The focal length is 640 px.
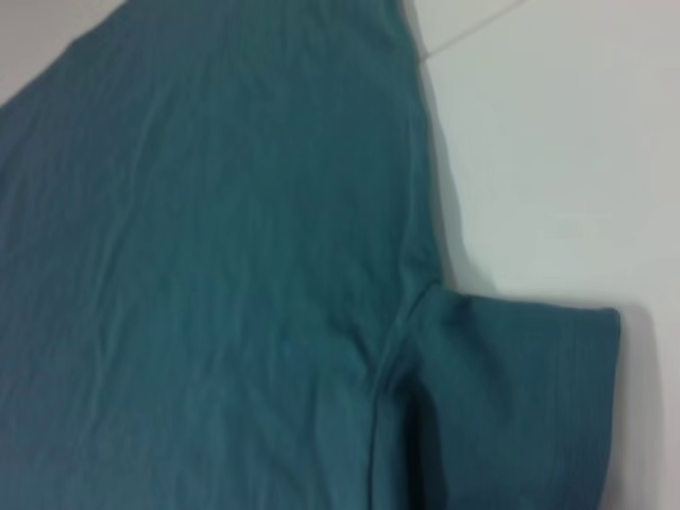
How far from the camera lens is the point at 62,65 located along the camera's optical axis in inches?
26.59

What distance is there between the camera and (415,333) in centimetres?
28.1

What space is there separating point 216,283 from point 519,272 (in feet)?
0.609

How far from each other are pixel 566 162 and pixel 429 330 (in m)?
0.094

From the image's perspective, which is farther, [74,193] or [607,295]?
[74,193]

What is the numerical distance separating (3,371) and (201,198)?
20.7cm

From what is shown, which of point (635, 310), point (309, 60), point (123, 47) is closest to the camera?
point (635, 310)

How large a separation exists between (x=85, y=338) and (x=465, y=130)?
0.944 feet

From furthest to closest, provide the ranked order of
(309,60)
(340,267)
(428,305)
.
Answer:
(309,60), (340,267), (428,305)

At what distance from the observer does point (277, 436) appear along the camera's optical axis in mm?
305

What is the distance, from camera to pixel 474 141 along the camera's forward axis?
314mm

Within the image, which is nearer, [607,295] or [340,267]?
[607,295]

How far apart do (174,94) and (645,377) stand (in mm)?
406

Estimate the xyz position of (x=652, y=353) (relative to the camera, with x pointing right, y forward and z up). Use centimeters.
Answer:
(10.8, 22.9, -3.4)

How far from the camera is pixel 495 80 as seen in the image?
1.058 feet

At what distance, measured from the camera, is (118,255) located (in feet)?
1.500

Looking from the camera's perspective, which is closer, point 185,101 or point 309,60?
point 309,60

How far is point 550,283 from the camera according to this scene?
0.856ft

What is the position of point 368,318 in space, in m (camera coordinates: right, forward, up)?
(0.010, 0.303, -0.029)

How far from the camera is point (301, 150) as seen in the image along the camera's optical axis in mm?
387

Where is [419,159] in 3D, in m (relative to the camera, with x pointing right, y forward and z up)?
(0.037, 0.328, 0.050)

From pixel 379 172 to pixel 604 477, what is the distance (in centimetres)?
18.4

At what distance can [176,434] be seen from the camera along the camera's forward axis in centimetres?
34.5
